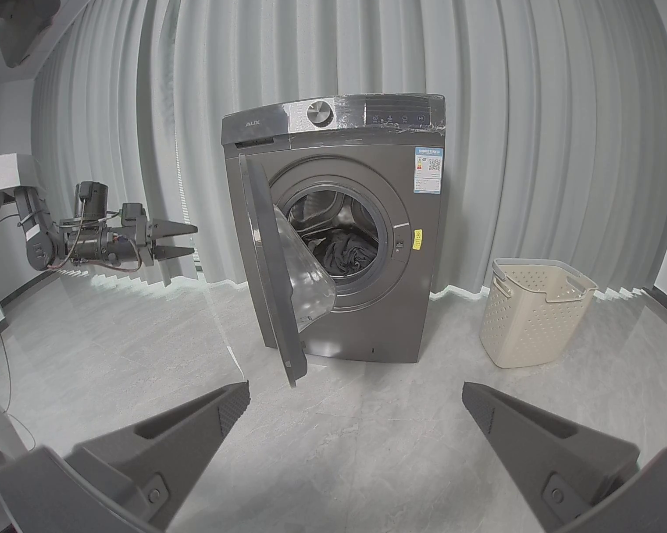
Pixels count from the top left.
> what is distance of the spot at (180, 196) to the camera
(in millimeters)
Maybe 1214 mm.
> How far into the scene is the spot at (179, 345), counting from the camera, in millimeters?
It's about 919 mm away.
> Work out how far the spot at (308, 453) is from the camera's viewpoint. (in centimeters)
Approximately 51.0 cm.
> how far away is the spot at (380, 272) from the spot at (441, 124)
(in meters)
Roughly 0.412 m.
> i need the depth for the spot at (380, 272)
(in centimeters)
Estimated at 63.9 cm.
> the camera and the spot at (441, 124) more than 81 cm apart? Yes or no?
no
